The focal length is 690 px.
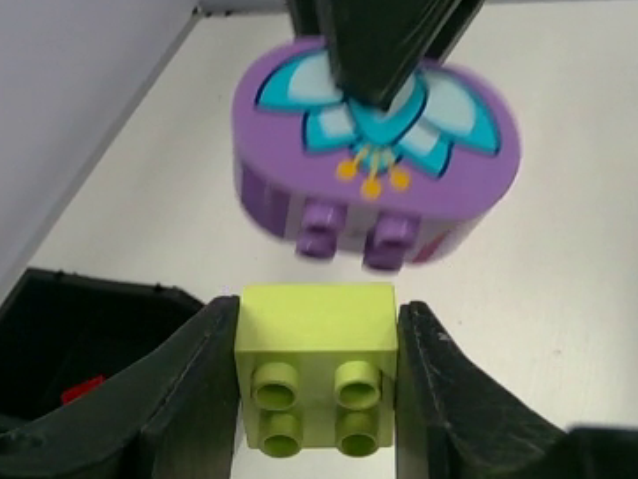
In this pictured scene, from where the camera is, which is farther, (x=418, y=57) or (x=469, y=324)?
(x=469, y=324)

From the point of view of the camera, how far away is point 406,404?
9.4cm

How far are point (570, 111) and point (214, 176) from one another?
1.070 ft

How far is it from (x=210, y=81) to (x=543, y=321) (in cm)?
46.9

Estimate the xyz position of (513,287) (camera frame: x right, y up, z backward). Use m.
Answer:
(0.138, -0.034, -0.484)

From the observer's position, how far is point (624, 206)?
0.502 m

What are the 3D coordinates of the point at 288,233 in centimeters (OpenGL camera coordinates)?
(-0.7, 0.1, -15.8)

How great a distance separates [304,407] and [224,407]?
0.024 m

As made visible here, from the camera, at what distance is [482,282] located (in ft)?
1.625

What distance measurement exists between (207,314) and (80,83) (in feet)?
2.161

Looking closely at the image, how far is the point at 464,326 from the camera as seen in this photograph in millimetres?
475

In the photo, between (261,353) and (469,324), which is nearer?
(261,353)

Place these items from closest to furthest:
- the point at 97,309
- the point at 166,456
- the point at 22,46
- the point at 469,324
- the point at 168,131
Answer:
the point at 166,456, the point at 469,324, the point at 97,309, the point at 22,46, the point at 168,131

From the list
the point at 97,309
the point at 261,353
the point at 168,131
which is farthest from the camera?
the point at 168,131

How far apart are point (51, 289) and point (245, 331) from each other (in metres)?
0.410

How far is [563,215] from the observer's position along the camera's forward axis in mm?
513

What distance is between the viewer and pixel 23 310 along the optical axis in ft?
1.657

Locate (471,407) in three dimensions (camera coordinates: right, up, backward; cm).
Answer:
(2.0, -2.2, -8.8)

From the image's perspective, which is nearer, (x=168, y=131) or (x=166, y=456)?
(x=166, y=456)

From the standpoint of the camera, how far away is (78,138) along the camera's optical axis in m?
0.731

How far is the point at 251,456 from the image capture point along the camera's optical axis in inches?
17.99

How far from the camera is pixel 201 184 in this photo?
2.147 ft
